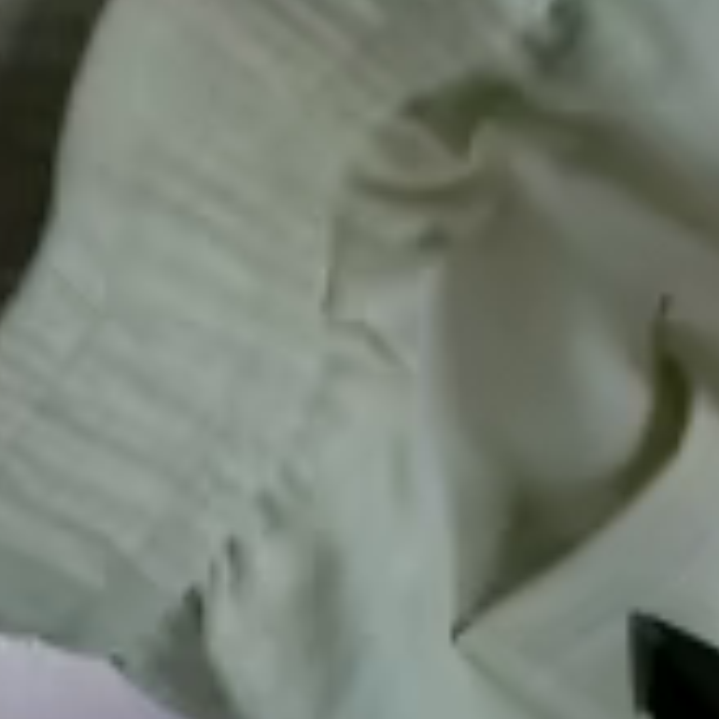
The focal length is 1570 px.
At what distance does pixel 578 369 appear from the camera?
0.30 m

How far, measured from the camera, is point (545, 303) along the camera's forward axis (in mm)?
304

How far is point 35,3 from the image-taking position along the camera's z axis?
0.886 feet

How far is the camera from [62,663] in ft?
0.99

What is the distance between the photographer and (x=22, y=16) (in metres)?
0.27

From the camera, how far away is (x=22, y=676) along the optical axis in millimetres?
299

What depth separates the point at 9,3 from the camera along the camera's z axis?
0.27m
